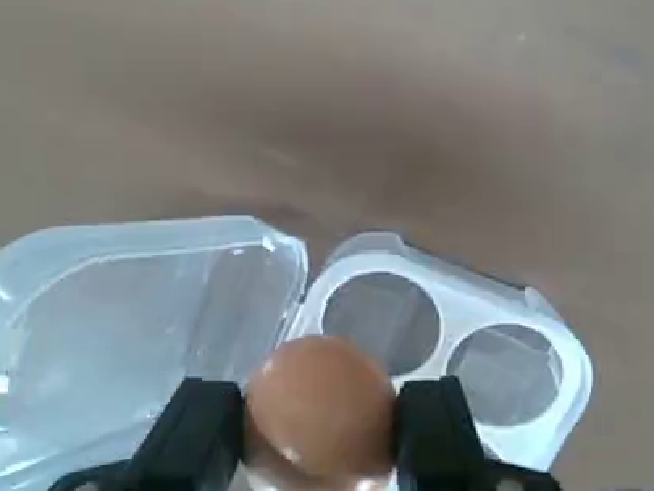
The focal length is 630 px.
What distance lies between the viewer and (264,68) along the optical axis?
0.735 ft

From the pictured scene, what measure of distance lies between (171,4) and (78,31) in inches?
1.45

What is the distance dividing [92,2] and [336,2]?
8.8cm

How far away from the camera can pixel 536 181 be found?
22.5 centimetres

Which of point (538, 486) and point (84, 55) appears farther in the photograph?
point (84, 55)

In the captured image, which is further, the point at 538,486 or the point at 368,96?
the point at 368,96

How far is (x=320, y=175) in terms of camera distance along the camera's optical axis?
9.21 inches

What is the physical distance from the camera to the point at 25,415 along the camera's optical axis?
178mm

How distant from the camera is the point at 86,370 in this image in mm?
191

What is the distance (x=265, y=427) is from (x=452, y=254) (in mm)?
126

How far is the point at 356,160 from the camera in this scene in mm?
231

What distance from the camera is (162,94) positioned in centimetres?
23.1

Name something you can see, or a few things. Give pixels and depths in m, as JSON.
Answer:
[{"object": "eggs", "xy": [318, 438], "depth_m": 0.129}]

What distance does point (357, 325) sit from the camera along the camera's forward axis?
230 mm

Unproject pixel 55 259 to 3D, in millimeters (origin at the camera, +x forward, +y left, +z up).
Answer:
(136, 58, -3)

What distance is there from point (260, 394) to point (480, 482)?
0.052 metres

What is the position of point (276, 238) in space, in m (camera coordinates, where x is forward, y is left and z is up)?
(0.195, 0.015, 0.002)

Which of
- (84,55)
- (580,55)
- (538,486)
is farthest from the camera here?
(84,55)
